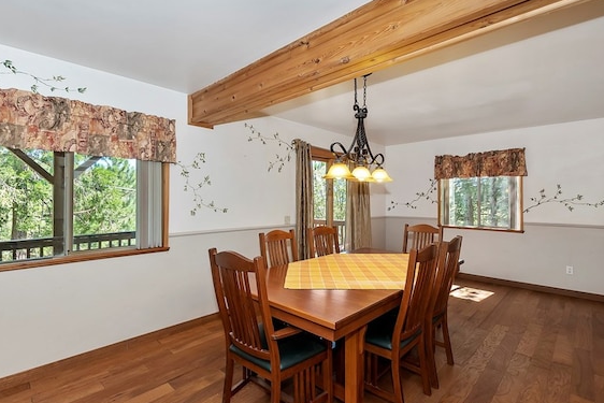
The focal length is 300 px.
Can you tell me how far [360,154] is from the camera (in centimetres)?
247

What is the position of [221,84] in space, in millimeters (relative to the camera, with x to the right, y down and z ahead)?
(-722, -1058, 2662)

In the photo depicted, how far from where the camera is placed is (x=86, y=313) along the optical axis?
2.49 metres

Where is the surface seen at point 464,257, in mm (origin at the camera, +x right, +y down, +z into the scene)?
(2701, 921, 4960)

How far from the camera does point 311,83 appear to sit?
2.04m

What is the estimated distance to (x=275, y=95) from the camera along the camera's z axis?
230 cm

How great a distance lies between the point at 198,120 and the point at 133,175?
2.67 ft

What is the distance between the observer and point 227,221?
3448mm

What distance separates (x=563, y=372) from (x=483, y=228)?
8.95 feet

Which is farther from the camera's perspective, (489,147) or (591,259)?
(489,147)

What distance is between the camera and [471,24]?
134 cm

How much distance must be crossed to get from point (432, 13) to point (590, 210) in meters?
4.18

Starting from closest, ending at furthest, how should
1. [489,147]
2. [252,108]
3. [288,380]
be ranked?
[288,380], [252,108], [489,147]

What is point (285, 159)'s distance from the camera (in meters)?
4.04

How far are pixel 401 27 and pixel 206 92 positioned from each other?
1.99m

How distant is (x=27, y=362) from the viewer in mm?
2238

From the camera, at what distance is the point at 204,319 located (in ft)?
10.7

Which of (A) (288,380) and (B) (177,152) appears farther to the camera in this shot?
(B) (177,152)

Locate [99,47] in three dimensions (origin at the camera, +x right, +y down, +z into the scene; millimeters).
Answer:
(-1448, -1100, 2109)

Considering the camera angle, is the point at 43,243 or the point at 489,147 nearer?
the point at 43,243

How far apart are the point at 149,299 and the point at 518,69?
12.4 ft

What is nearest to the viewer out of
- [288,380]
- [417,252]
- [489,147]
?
[417,252]

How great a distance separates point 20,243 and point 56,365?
38.6 inches
